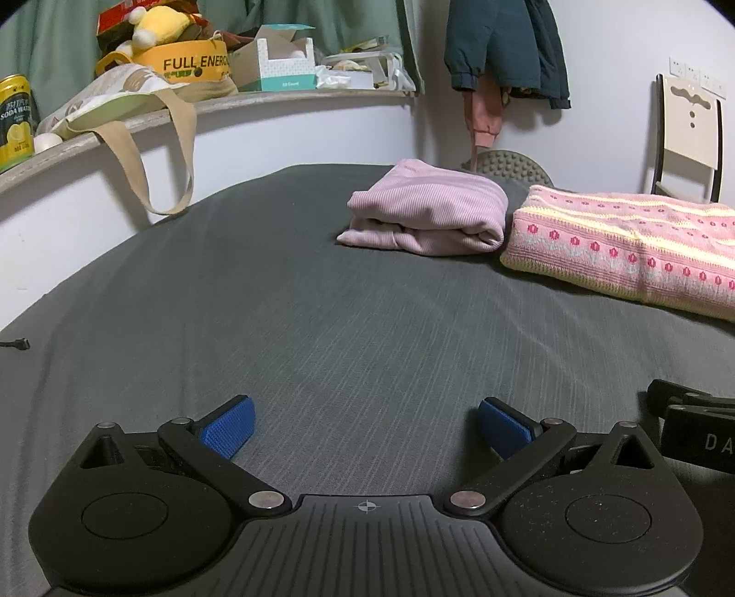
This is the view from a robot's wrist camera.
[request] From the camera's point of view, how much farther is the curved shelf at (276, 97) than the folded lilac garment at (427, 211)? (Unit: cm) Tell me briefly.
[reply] Close to 25.9 cm.
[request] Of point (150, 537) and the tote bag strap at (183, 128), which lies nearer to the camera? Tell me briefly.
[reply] Point (150, 537) is the nearer one.
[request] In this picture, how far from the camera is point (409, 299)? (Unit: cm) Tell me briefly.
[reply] Depth: 22.3 cm.
